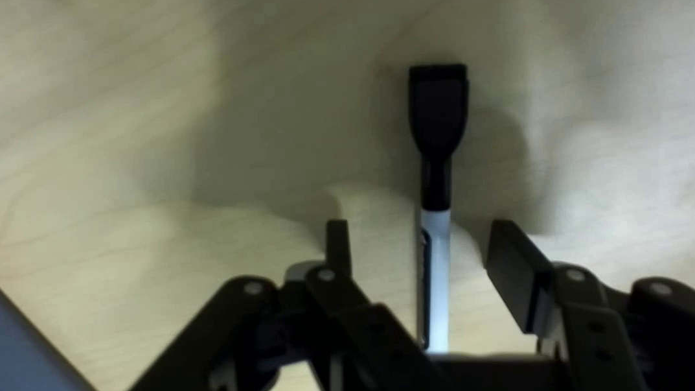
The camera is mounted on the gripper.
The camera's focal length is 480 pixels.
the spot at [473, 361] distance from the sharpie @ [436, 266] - 7 centimetres.
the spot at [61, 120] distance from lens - 17 centimetres.
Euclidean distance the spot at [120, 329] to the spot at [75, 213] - 5 centimetres.
